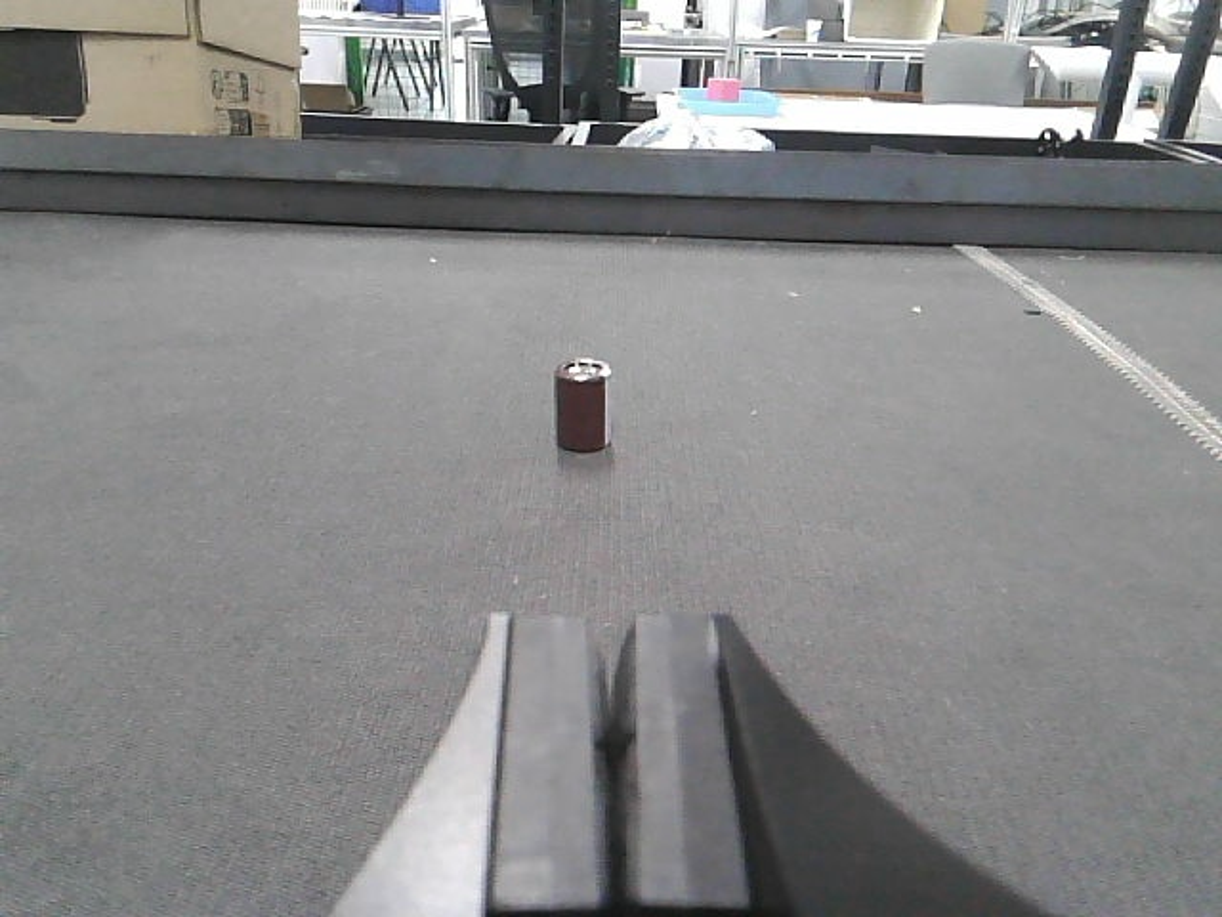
Input: I'm wondering how far the cylindrical capacitor is from the dark mat. Answer in mm. No need to be exact.
Output: about 153 mm
Input: Measure the cylindrical capacitor for me, longest side. Answer in mm. No need to be exact.
Output: about 52 mm
Input: will need to grip the cylindrical capacitor, how wide is it
Answer in mm. No need to be exact.
Output: about 27 mm
Input: Along the viewing direction, how far away is the cylindrical capacitor (mm)? No need to be exact.
Output: about 497 mm
